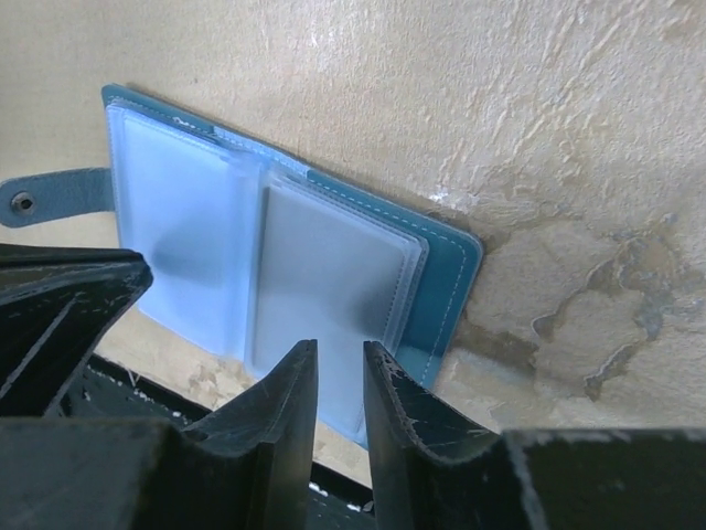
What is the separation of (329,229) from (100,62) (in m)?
0.124

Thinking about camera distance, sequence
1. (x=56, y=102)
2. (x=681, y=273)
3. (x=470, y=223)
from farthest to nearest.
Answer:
(x=56, y=102) > (x=470, y=223) > (x=681, y=273)

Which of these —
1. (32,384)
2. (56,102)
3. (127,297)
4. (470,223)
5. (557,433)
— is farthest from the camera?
(56,102)

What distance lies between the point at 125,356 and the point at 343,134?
0.759 feet

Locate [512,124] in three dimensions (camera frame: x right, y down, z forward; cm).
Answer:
(3.8, -3.4, 11.6)

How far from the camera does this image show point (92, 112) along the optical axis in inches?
8.24

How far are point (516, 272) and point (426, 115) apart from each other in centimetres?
4.9

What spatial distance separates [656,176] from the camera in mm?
104

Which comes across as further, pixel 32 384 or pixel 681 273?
pixel 32 384

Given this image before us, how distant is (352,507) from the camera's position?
0.219m

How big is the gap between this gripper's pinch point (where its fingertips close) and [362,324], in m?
0.018

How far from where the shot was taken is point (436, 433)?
7.7 cm

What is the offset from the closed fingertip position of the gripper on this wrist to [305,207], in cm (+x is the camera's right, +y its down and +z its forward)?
(-1.1, -4.7, 0.8)

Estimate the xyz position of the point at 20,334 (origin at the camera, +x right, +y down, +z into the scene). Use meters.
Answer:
(-0.106, 0.022, 0.149)

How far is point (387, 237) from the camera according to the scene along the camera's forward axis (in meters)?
0.144

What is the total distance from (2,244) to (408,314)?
13.4 cm

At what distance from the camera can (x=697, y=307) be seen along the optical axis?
0.360 ft

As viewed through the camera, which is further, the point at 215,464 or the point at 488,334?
the point at 488,334

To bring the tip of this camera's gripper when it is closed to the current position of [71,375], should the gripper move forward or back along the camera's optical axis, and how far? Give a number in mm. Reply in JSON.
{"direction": "forward", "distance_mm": 22}

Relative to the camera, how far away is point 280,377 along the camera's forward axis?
0.106 metres

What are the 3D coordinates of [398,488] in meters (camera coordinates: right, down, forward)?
(0.006, 0.029, 0.062)

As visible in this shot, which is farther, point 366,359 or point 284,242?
point 284,242

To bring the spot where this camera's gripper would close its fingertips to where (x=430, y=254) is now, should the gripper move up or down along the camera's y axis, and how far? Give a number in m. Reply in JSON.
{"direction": "up", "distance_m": 0.031}

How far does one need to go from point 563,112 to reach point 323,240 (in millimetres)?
79

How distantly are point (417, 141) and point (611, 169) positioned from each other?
0.048m

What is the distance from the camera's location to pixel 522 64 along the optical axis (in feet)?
0.359

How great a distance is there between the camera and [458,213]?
0.437ft
